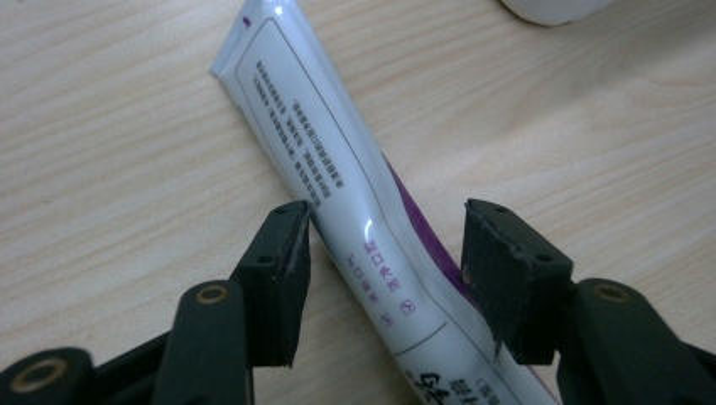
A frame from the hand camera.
Please compute the straight-line distance between the tube near (x=338, y=159) and the spot at pixel (x=36, y=145). [centimeters]
12.2 centimetres
Which is nearer to the camera, would you say: the tube near (x=338, y=159) or the spot at pixel (x=65, y=284)?
the tube near (x=338, y=159)
Find the distance between the spot at pixel (x=73, y=102) and the camera. [centimeters]
14.1 centimetres
I'd like to know the distance between the spot at pixel (x=73, y=102) and the spot at pixel (x=65, y=284). [centimeters]
7.1 centimetres
From the camera, how far is the spot at pixel (x=608, y=115) in centimeters?
14.6 centimetres
So which is further, the spot at pixel (x=210, y=49) or the spot at pixel (x=171, y=253)?
the spot at pixel (x=210, y=49)
Tell me the distance from the viewpoint to the spot at pixel (x=36, y=145). [centimeters]
13.4 centimetres
